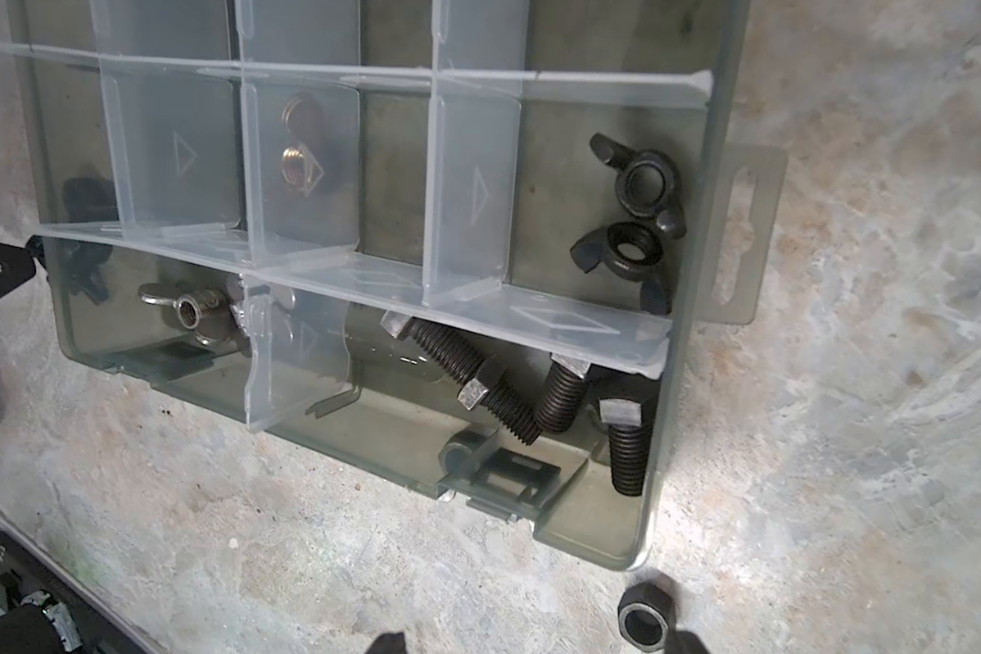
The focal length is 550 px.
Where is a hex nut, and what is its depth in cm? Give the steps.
Location: (643, 614)
Endpoints: (630, 643), (661, 587)
Size in pixels = √((661 - 630)² + (643 - 587)²) = 64 px
Real size ≈ 2.4 cm
Distance from the camera = focal length × real size / size in pixels = 550 × 2.4 / 64 = 20.6 cm
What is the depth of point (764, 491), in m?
0.20
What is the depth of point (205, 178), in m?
0.25
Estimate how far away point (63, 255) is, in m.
0.26
